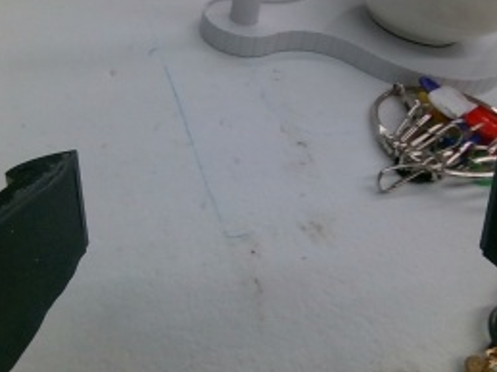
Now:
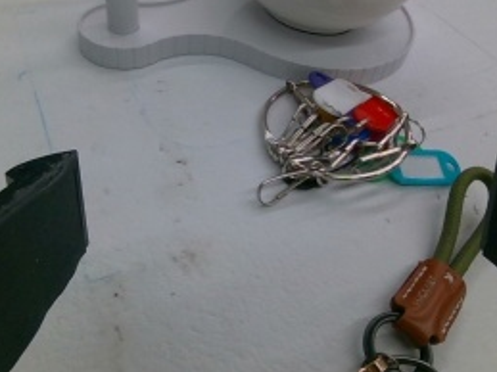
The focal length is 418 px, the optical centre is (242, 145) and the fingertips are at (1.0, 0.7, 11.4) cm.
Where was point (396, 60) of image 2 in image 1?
out of view
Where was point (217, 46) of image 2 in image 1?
[328, 45]
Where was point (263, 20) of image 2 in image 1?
[369, 26]
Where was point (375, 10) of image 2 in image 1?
[485, 25]
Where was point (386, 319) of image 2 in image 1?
out of view
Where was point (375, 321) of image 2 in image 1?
out of view
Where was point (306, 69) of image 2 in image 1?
[413, 75]
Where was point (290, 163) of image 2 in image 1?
[406, 156]
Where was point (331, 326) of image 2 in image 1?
[452, 309]
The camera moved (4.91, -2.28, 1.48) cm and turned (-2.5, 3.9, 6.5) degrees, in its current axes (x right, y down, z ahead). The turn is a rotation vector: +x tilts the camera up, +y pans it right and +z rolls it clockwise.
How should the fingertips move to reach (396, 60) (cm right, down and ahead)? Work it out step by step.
Match in image 1: out of view, so can't triangulate
Estimated depth ≈ 29.5 cm
Right of the camera = (x - centre x) × depth / focal length = (396 - 242) × 29.5 / 418 = 10.9 cm
Down from the camera = (y - centre y) × depth / focal length = (60 - 145) × 29.5 / 418 = -6.0 cm
Offset = (right, down, depth) - fingertips = (10.9, -6.0, 29.5) - (1.0, 0.7, 11.4) = (9.9, -6.7, 18.1) cm
Between the fingers? no
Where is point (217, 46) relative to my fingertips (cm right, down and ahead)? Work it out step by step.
Match in image 1: (328, 45)
Lens distortion: small
Corrected for the turn = (328, 45) rotated by (2.5, -3.9, -6.5) degrees = (287, 19)
Disparity in x = 287 - 217 = 70 px
Pixels from centre = 287 - 242 = 45 px
Depth = (focal length × move right - pixels from centre × move ahead) / disparity = (418 × 4.91 - 45 × 1.48) / 70 = (2052.38 - 66.6) / 70 = 1985.78 / 70 = 28.4 cm
Right of the camera = (x - centre x) × depth / focal length = (217 - 242) × 28.4 / 418 = -1.7 cm
Down from the camera = (y - centre y) × depth / focal length = (46 - 145) × 28.4 / 418 = -6.7 cm
Offset = (right, down, depth) - fingertips = (-1.7, -6.7, 28.4) - (1.0, 0.7, 11.4) = (-2.7, -7.4, 17.0) cm
Between the fingers? no
